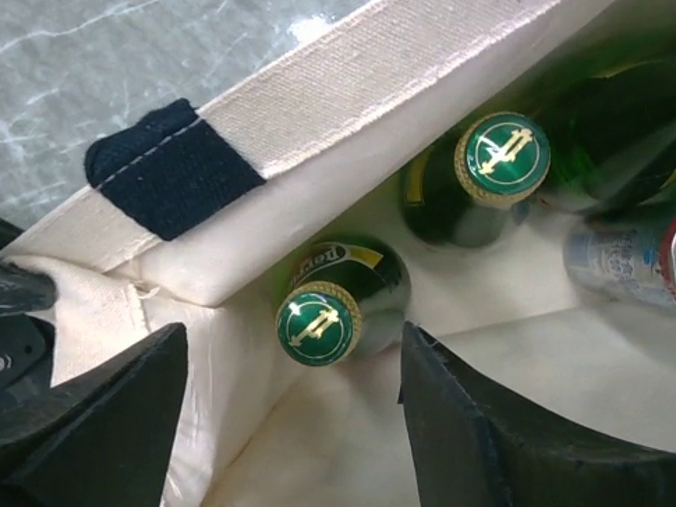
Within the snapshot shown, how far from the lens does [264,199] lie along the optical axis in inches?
6.10

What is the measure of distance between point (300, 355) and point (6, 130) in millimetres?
339

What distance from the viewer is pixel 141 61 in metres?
0.38

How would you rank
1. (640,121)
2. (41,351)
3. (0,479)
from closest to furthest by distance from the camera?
(0,479), (640,121), (41,351)

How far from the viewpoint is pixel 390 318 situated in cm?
26.4

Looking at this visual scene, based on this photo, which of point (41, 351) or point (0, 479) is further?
point (41, 351)

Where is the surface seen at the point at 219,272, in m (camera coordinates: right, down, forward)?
(-0.038, 0.006, 0.174)

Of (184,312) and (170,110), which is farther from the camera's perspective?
(184,312)

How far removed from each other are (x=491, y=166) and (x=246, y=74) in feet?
0.81

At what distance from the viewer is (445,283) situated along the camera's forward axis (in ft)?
1.17

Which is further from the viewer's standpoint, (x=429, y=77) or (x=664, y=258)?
(x=664, y=258)

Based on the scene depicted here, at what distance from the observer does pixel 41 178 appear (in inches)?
15.30

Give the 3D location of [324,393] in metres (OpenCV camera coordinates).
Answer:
(-0.009, 0.086, 0.332)

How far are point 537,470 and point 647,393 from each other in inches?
9.31

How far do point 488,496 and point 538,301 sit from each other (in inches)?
11.58

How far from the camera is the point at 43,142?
38.8cm

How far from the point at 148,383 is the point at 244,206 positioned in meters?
0.06

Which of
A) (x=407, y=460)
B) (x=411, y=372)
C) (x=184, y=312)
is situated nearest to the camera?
(x=411, y=372)

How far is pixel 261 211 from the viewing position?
15.8 centimetres

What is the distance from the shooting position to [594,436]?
0.08 metres

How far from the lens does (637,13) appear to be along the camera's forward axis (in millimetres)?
226

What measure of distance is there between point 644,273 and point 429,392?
172 millimetres

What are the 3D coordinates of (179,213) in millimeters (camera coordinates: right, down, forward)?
(-45, -11, 151)
